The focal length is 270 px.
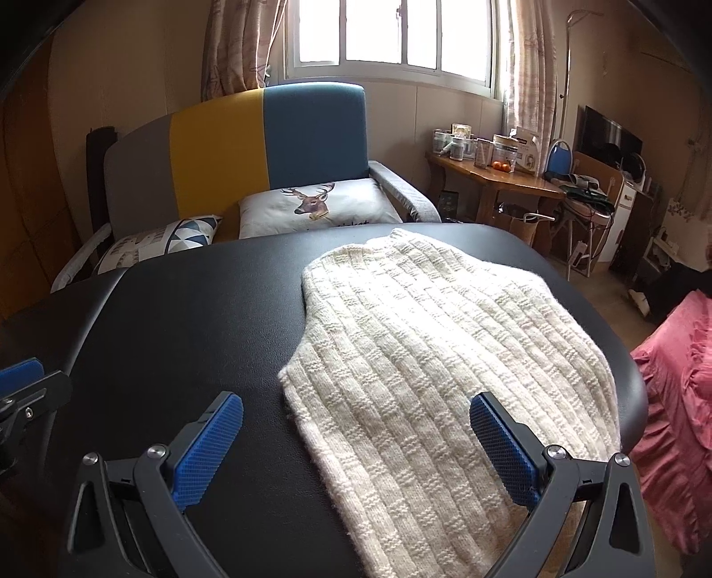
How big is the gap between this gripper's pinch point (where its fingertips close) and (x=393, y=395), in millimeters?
104

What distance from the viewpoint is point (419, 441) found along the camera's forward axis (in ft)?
0.630

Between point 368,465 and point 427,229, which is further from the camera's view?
point 427,229

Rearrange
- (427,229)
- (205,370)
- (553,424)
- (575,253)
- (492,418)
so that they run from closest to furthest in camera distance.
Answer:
(492,418) < (553,424) < (205,370) < (427,229) < (575,253)

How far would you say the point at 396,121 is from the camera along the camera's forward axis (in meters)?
1.128

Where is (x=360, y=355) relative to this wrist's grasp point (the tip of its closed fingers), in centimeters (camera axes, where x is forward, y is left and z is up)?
(13.0, -0.4, -0.4)

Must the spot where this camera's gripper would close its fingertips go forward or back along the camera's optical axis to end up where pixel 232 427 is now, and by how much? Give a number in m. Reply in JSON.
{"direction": "back", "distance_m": 0.024}

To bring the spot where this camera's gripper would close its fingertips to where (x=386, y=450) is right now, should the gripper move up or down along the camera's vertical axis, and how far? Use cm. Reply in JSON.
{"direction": "down", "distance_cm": 7.1}

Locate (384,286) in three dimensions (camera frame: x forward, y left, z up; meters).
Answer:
(0.341, -0.037, 0.033)

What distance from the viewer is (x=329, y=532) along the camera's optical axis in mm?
160

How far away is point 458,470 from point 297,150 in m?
1.059

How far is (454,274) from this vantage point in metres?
0.350

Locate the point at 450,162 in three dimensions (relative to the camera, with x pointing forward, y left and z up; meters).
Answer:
(1.054, -0.429, 0.676)

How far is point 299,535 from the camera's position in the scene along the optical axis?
15.6 cm

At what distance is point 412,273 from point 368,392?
0.193 m

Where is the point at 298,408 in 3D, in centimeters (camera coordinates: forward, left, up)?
(22.7, 5.0, -8.4)

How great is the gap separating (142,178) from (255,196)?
53.8 centimetres

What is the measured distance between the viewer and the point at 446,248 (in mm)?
398

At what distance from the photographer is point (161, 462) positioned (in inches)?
2.34

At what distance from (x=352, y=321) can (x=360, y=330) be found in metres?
0.017

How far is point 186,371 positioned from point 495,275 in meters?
0.401

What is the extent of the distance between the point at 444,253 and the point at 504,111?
1509 mm

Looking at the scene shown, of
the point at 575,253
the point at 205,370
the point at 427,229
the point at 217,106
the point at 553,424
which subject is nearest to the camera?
the point at 553,424

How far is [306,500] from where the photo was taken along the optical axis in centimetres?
18.0

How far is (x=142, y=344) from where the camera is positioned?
0.295 meters

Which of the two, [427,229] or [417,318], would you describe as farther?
[427,229]
